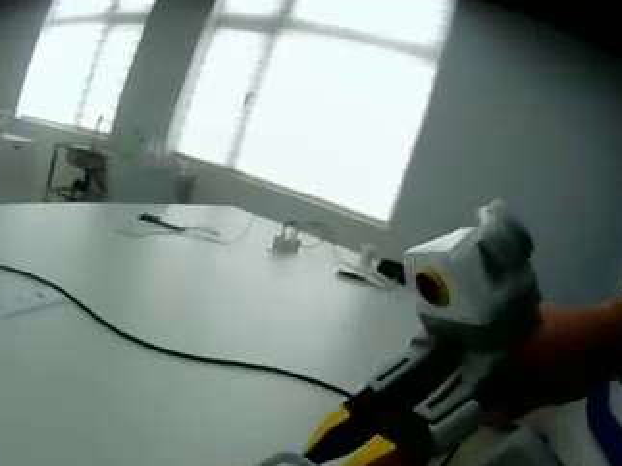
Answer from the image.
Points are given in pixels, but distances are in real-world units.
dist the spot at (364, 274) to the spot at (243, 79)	7 ft
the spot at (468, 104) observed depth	8 ft
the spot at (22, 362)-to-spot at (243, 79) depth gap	8 ft
